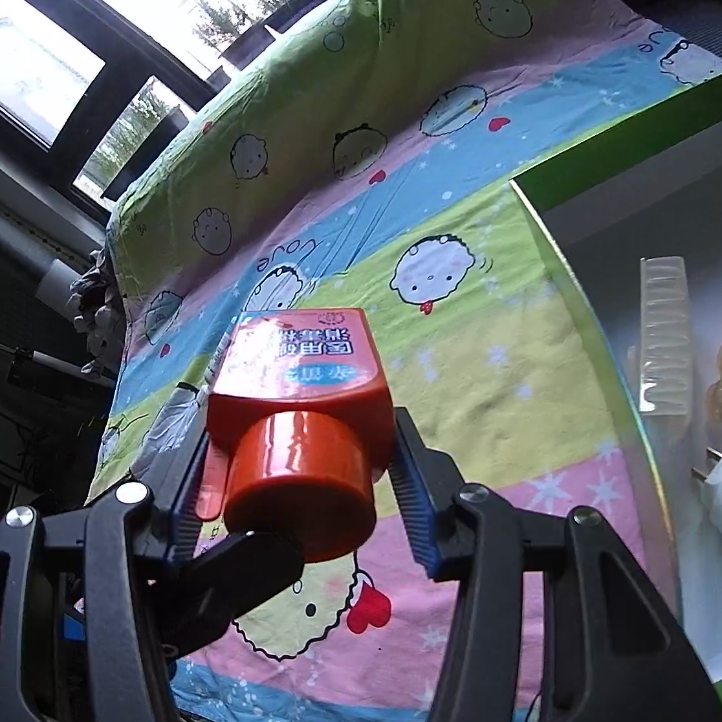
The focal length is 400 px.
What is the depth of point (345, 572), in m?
0.214
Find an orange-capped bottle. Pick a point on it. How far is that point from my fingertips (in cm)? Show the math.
Where the fingertips would meet: at (310, 426), depth ~ 12.9 cm
Orange-capped bottle: at (299, 403), depth ~ 9.2 cm
Forward = object depth - fingertip depth = 9.2 - 12.9 = -3.7 cm
Right of the fingertips ~ -0.3 cm
Down from the fingertips ~ -1.6 cm
Distance = sqrt(forward**2 + right**2 + down**2) = sqrt((-3.7)**2 + (-0.3)**2 + (-1.6)**2) = 4.0 cm
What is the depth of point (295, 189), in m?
0.590
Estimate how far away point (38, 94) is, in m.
1.152
